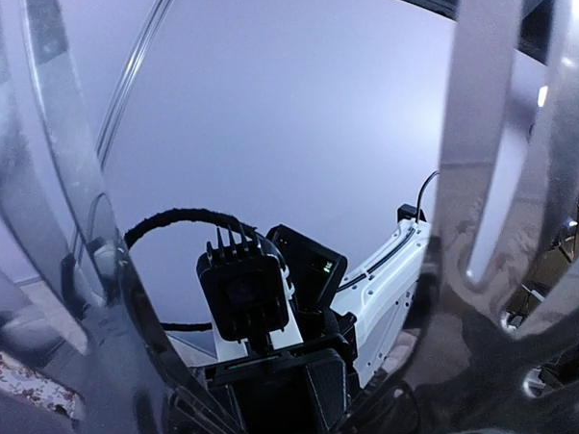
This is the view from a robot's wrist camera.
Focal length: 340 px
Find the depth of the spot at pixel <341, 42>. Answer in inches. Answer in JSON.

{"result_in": 27}

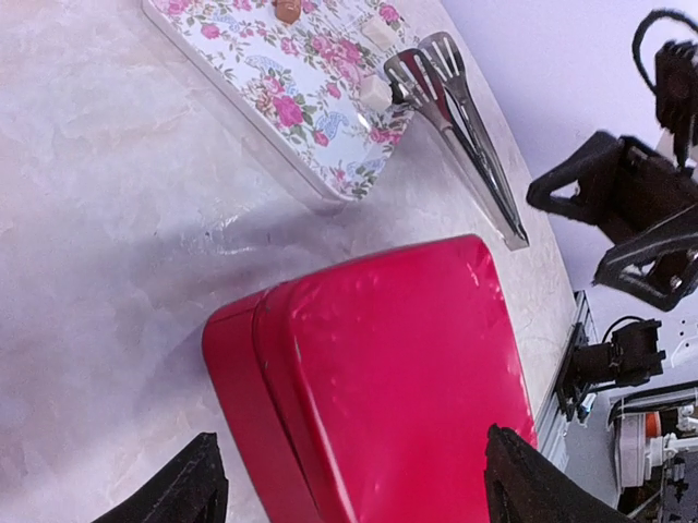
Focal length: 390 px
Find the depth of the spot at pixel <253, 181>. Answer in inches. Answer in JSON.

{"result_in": 8}

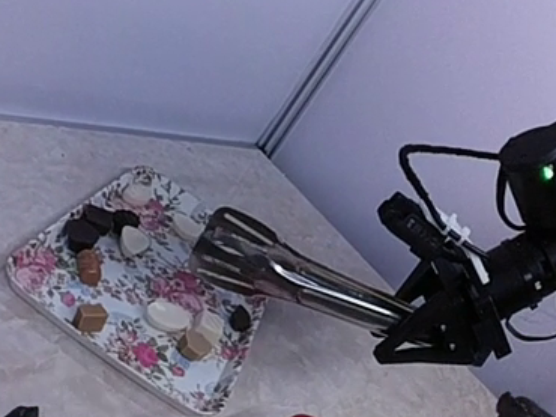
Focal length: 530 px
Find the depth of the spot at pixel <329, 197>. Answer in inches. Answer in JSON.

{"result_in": 39}

